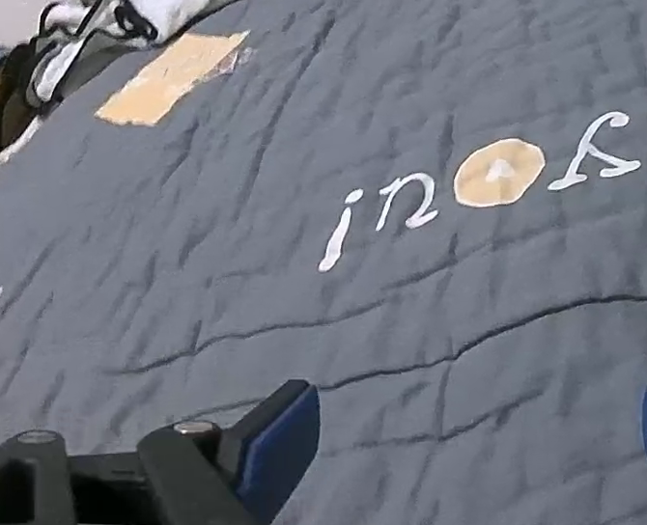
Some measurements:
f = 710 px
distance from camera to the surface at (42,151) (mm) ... 897
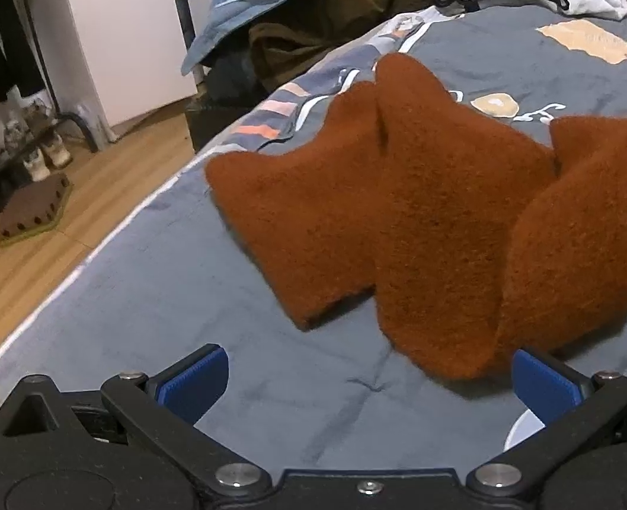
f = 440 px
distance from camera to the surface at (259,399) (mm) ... 252
